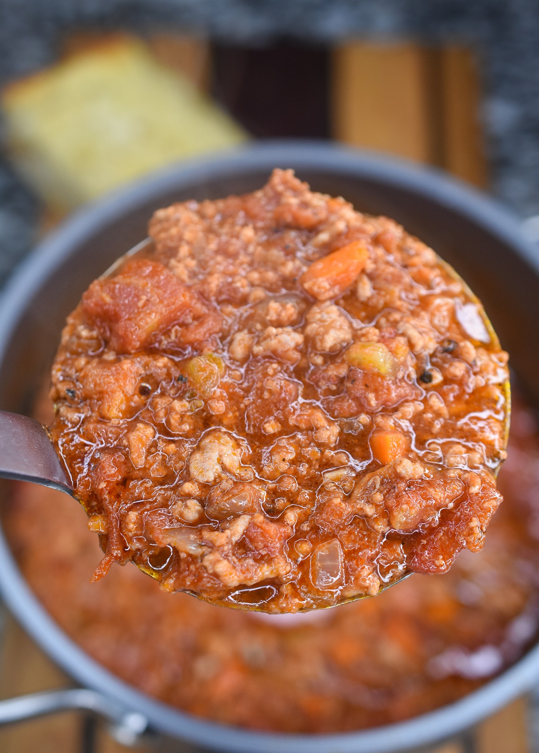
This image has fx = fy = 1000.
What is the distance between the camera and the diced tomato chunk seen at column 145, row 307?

~199 millimeters

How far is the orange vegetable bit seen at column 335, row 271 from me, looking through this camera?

~205 millimeters

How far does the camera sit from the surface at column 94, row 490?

~193 millimeters

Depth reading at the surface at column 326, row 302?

~203 millimeters

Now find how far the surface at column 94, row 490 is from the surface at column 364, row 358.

~58 millimeters

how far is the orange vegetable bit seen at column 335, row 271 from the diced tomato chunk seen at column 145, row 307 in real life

~39 millimeters

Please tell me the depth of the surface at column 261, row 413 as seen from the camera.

~195 millimeters

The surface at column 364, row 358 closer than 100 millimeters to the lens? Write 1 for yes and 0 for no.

0

